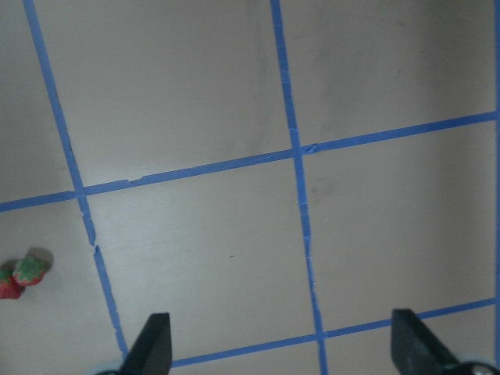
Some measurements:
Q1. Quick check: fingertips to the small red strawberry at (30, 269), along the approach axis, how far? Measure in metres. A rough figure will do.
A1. 0.22 m in the pointing direction.

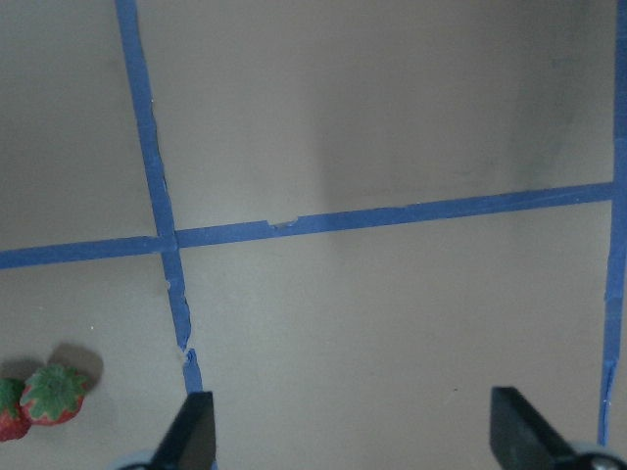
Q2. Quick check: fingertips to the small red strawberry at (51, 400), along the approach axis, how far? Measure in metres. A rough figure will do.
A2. 0.07 m in the pointing direction.

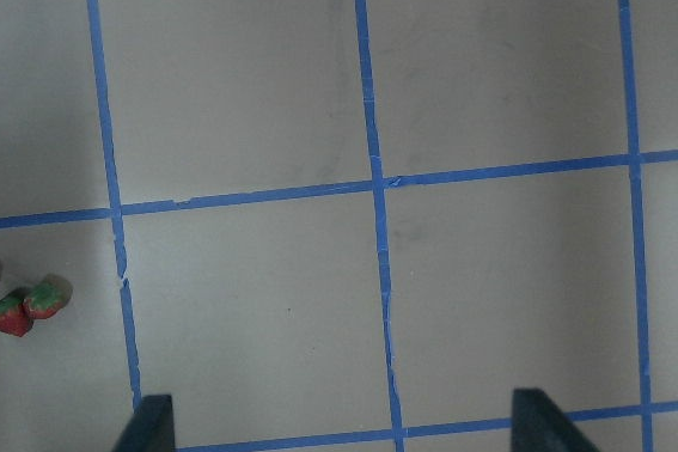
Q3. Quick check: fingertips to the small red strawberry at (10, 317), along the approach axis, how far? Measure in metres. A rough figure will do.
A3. 0.33 m in the pointing direction.

